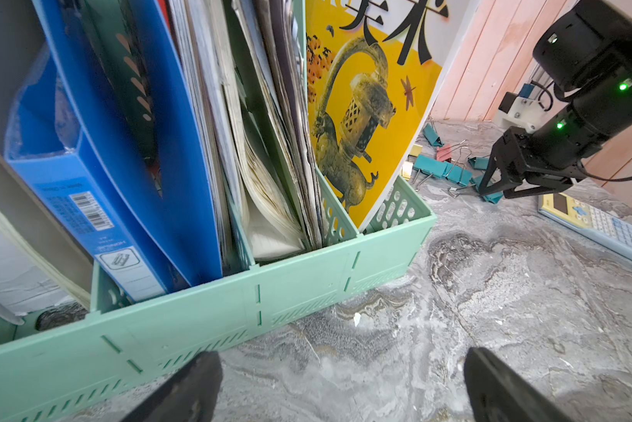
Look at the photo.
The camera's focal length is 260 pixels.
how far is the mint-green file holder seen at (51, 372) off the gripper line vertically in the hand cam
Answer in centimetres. Down: 4.2 cm.
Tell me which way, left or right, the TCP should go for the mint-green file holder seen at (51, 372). Left.
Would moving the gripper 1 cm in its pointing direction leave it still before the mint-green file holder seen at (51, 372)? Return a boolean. True
